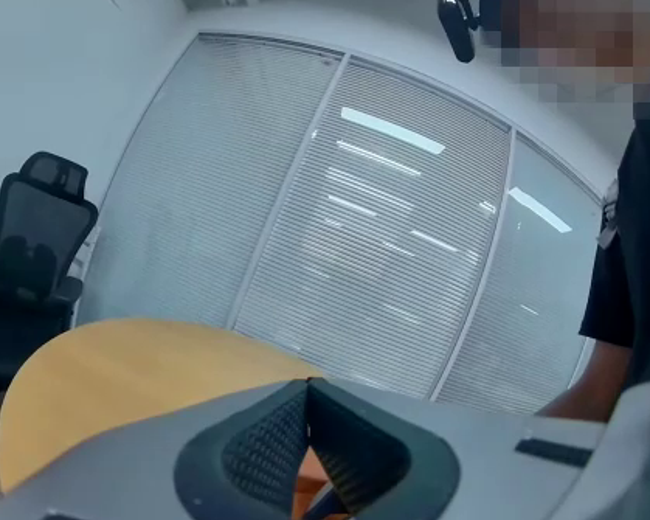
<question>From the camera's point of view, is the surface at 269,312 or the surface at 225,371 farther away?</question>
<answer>surface at 269,312</answer>
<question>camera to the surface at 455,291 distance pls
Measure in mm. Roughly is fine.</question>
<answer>1094</answer>
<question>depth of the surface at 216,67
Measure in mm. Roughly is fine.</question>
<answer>1117</answer>
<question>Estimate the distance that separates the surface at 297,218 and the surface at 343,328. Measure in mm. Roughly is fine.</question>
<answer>567</answer>
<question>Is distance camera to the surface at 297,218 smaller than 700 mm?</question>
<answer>no</answer>
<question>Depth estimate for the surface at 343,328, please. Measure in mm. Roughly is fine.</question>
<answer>1079</answer>
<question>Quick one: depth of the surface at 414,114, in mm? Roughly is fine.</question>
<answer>1122</answer>
